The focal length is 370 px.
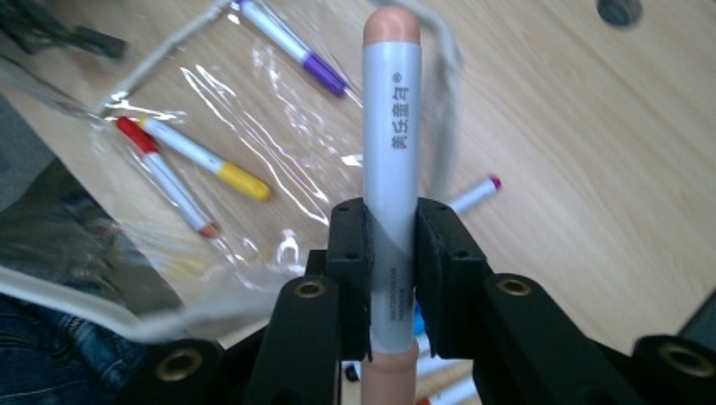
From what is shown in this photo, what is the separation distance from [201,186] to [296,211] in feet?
0.288

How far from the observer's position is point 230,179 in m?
0.319

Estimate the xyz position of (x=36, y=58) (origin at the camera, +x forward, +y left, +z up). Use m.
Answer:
(0.339, 0.298, 0.134)

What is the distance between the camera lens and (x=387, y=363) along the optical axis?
108 mm

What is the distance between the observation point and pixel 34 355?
0.295m

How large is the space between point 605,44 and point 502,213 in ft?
0.704

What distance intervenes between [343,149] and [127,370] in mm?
277

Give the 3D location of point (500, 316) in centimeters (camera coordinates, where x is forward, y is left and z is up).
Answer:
(6.4, -2.5, -2.0)

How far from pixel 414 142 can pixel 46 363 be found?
1.194 ft

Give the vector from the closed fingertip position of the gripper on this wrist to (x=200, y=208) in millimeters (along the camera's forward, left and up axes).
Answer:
(208, 146, 1)

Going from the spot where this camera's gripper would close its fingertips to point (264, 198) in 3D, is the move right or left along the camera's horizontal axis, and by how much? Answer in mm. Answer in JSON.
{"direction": "left", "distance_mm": 91}

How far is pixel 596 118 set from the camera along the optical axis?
0.363m

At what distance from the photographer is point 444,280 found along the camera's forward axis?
0.251 ft

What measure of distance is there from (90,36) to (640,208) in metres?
0.530

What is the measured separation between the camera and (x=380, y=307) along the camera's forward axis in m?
0.105

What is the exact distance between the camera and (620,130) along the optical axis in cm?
36.2

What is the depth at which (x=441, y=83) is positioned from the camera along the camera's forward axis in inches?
14.16

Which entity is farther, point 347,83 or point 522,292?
point 347,83

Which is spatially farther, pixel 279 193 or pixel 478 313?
pixel 279 193

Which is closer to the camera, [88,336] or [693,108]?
[88,336]

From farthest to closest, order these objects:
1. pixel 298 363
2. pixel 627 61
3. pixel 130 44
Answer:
pixel 627 61
pixel 130 44
pixel 298 363

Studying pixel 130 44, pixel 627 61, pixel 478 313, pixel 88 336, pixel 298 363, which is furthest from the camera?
pixel 627 61

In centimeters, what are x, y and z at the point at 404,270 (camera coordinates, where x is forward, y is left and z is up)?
(10.4, -1.3, -1.9)

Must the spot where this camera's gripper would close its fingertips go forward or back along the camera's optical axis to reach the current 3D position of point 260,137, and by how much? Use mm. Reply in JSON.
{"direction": "forward", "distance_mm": 227}

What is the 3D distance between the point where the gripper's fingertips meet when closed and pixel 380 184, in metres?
0.016

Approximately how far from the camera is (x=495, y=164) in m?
0.349

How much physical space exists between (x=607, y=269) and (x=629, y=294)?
30 millimetres
